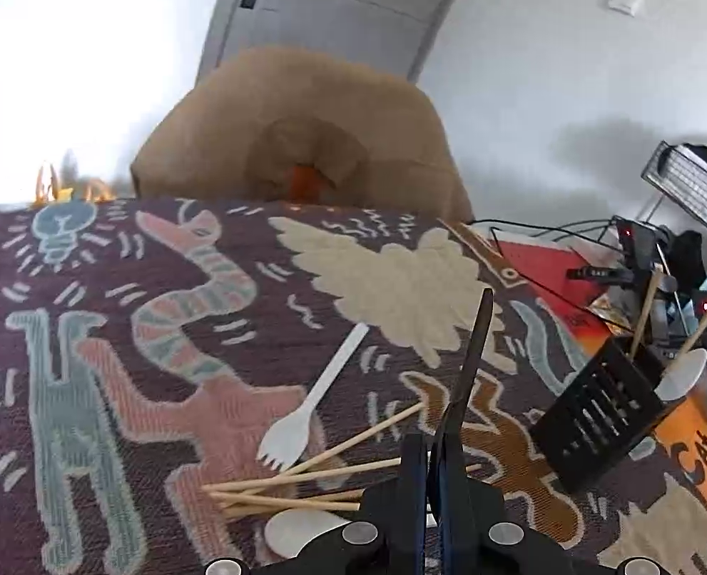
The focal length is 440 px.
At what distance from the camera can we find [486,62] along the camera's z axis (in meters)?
1.330

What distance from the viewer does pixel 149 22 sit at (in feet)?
3.983

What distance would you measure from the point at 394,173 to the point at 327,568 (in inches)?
27.23

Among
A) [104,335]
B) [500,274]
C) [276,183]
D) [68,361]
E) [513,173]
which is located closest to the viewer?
[68,361]

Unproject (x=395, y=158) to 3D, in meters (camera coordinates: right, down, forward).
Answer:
(0.065, -0.215, 0.712)

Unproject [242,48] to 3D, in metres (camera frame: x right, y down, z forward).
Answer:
(-0.439, -0.874, 1.416)

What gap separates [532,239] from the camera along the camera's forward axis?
75.0 cm

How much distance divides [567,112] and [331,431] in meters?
1.109

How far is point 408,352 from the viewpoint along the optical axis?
39.8 centimetres

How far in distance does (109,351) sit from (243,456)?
136mm

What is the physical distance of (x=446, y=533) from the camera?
0.074m

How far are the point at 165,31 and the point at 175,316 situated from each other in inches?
55.49

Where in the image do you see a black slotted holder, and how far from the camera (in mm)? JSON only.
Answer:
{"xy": [597, 418], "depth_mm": 292}

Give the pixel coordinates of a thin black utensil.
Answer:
[472,358]

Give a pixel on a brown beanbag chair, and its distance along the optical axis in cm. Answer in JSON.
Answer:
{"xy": [297, 122], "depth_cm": 69.6}

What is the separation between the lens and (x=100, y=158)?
4.828 ft

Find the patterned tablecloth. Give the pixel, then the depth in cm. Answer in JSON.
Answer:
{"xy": [69, 336], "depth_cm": 29.7}

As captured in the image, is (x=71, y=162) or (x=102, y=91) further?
(x=71, y=162)

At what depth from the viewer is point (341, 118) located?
708mm

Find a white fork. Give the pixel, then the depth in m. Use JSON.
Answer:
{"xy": [303, 414], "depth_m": 0.304}

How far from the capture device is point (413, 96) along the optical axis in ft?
2.349

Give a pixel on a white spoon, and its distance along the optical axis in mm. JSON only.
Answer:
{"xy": [297, 533], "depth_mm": 229}
